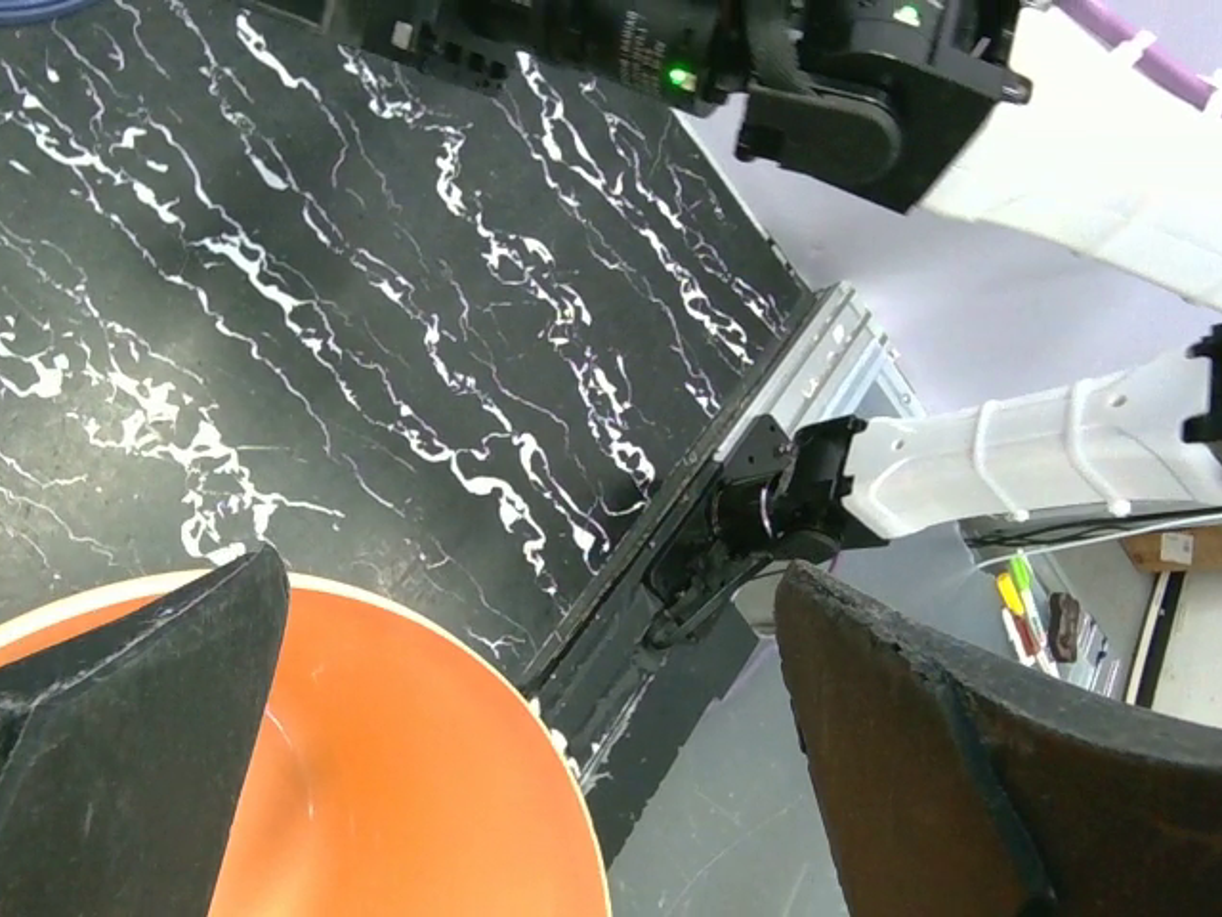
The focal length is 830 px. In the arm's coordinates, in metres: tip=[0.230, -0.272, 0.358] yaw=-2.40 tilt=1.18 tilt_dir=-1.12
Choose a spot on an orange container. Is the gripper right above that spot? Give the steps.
Orange container: pixel (413, 816)
Where the gripper would land: (312, 598)
Offset right in the image ~ 0.080 m
Offset up in the image ~ -0.084 m
Image right, in the arm's axes = (cos(yaw), sin(yaw)) = (cos(-2.40), sin(-2.40)) = (-0.737, -0.675)
Image up, in the arm's axes = (-sin(yaw), cos(yaw)) = (0.675, -0.737)
Move = offset right * image right + offset up * image up = 0.080 * (-0.737, -0.675) + (-0.084) * (0.675, -0.737) = (-0.116, 0.008) m
Goal = tip + move = (0.230, -0.272) + (-0.116, 0.008) = (0.114, -0.264) m
Length of the move = sqrt((-0.116)**2 + 0.008**2) = 0.116 m
Lined up (within 0.02 m)? 0.116 >= 0.02, so no
